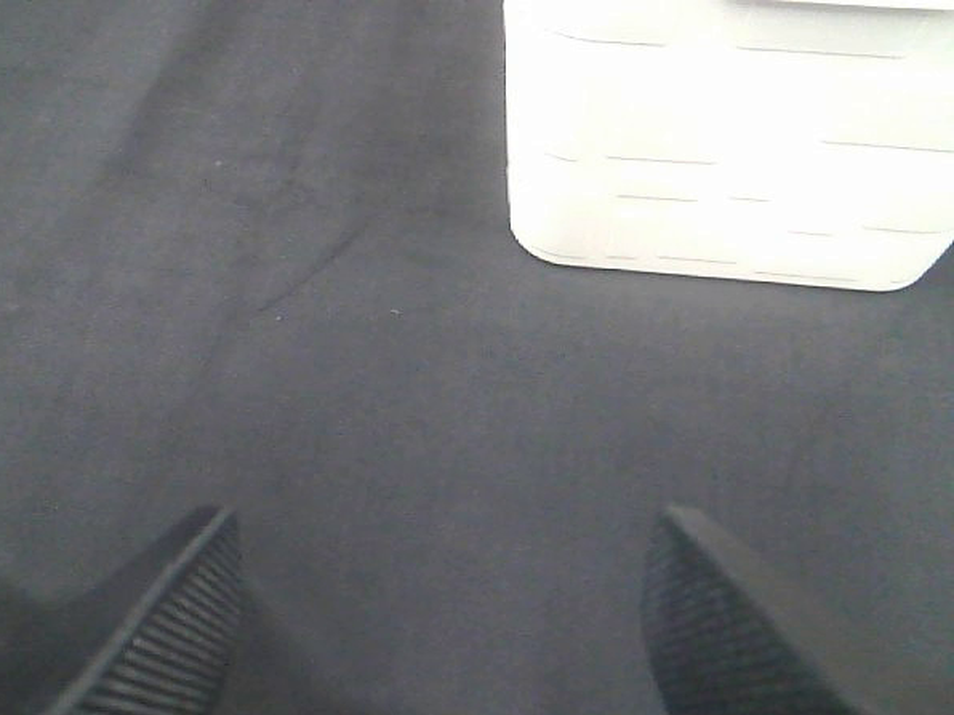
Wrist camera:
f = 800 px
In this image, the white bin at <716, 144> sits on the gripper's right.
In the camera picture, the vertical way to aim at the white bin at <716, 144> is up.
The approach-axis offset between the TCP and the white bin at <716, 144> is 23.5 cm.
